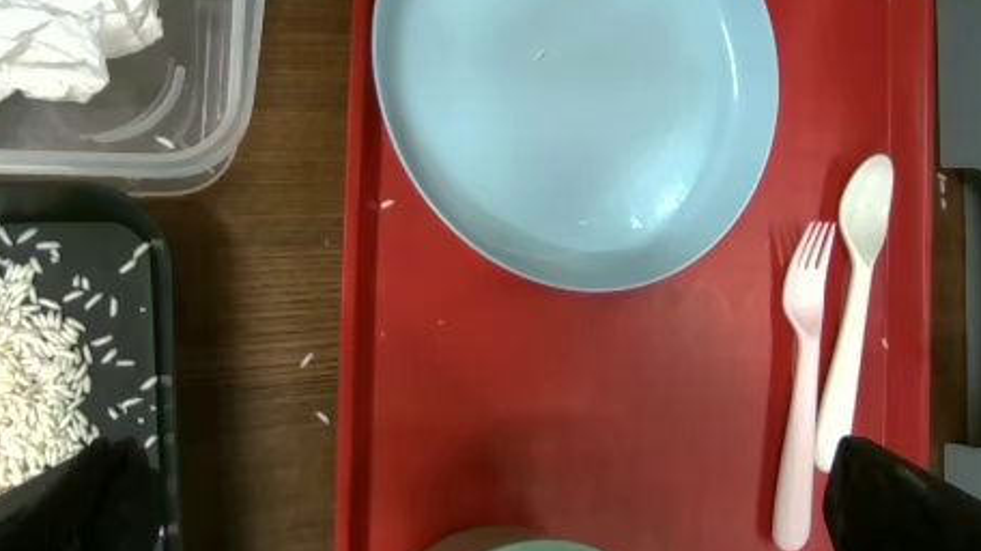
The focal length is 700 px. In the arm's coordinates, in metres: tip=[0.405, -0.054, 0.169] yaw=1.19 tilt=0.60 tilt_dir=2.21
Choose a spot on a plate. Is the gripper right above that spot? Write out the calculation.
Plate: at (575, 69)
Going straight down, the gripper lands at: (329, 335)
Gap right in the image ≈ 0.100 m
Gap up in the image ≈ 0.110 m
Image right, in the arm's axes = (cos(yaw), sin(yaw)) = (cos(1.19), sin(1.19)) = (0.372, 0.928)
Image up, in the arm's axes = (-sin(yaw), cos(yaw)) = (-0.928, 0.372)
Move = gap right × image right + gap up × image up = 0.100 × (0.372, 0.928) + 0.110 × (-0.928, 0.372) = (-0.065, 0.134) m
Goal = tip + move = (0.405, -0.054) + (-0.065, 0.134) = (0.340, 0.080) m
Distance to move = √((-0.065)² + 0.134²) = 0.149 m
Lined up (within 0.02 m)? 0.149 ≥ 0.02, so no
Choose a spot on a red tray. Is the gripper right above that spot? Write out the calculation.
Red tray: at (562, 414)
Going straight down, the gripper lands at: (329, 335)
Gap right in the image ≈ 0.098 m
Gap up in the image ≈ -0.036 m
Image right, in the arm's axes = (cos(yaw), sin(yaw)) = (cos(1.19), sin(1.19)) = (0.372, 0.928)
Image up, in the arm's axes = (-sin(yaw), cos(yaw)) = (-0.928, 0.372)
Move = gap right × image right + gap up × image up = 0.098 × (0.372, 0.928) + (-0.036) × (-0.928, 0.372) = (0.070, 0.078) m
Goal = tip + move = (0.405, -0.054) + (0.070, 0.078) = (0.475, 0.024) m
Distance to move = √(0.070² + 0.078²) = 0.105 m
Lined up (within 0.02 m)? 0.105 ≥ 0.02, so no
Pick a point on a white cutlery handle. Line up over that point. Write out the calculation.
White cutlery handle: at (844, 373)
Going straight down, the gripper lands at: (329, 335)
Gap right in the image ≈ 0.246 m
Gap up in the image ≈ -0.025 m
Image right, in the arm's axes = (cos(yaw), sin(yaw)) = (cos(1.19), sin(1.19)) = (0.372, 0.928)
Image up, in the arm's axes = (-sin(yaw), cos(yaw)) = (-0.928, 0.372)
Move = gap right × image right + gap up × image up = 0.246 × (0.372, 0.928) + (-0.025) × (-0.928, 0.372) = (0.115, 0.219) m
Goal = tip + move = (0.405, -0.054) + (0.115, 0.219) = (0.520, 0.165) m
Distance to move = √(0.115² + 0.219²) = 0.247 m
Lined up to begin with (within 0.02 m)? 0.247 ≥ 0.02, so no
